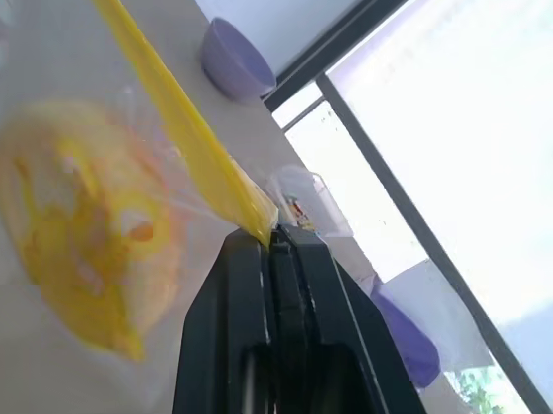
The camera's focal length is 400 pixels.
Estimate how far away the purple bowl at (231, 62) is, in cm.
56.6
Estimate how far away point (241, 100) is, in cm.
57.5
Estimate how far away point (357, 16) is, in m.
0.814
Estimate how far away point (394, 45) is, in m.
0.809
